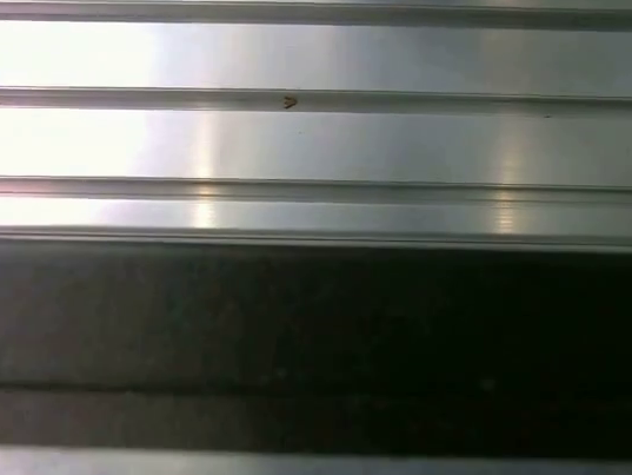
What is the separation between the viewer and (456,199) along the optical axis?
0.673 feet

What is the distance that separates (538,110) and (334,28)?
0.10 m

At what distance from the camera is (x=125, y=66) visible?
213mm

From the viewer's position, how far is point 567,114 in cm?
20.6

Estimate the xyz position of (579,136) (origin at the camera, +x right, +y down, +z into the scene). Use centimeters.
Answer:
(11.8, -4.5, 20.5)

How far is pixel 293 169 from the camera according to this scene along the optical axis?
8.18 inches

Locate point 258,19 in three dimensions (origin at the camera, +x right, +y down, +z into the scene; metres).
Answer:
(-0.026, -0.099, 0.214)

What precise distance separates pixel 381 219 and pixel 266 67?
8.6 cm

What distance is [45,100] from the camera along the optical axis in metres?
0.21

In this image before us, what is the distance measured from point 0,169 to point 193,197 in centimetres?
8.7

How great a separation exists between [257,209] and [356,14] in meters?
0.10

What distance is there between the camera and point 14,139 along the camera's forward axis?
0.21 m

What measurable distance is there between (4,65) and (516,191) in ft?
0.78

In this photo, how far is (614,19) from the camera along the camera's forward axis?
209 millimetres

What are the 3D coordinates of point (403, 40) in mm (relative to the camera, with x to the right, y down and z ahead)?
(39, -89, 211)

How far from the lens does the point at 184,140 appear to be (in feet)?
0.69

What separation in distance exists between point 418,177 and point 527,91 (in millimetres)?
64

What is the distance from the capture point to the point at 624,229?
0.654ft
